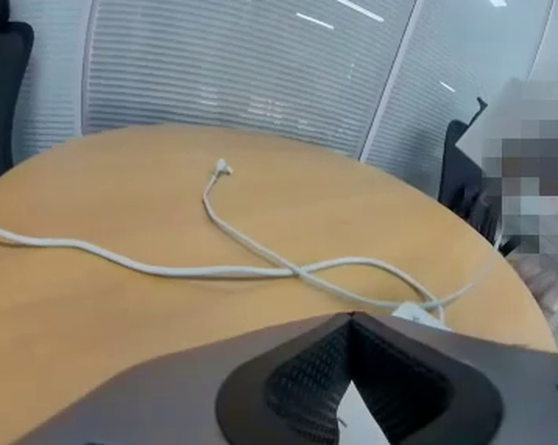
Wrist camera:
1. Work out how far the spot at pixel 349,271 is from the camera's viewpoint. A rough figure will do.
I'd estimate 277 mm.
2. Distance of the spot at pixel 208,269 from the lens? A rough figure will do.
Its depth is about 232 mm.
3. So how far away from us is the spot at pixel 339,283 in this picture? A rough figure will do.
The spot at pixel 339,283 sits about 258 mm away.
4. What's the distance between the spot at pixel 367,388 and the spot at pixel 271,119? A rough figure will do.
About 837 mm.
5. Tell me how far into the scene the spot at pixel 256,171 sits, measured from the camera. A rough figure will do.
I'd say 499 mm.
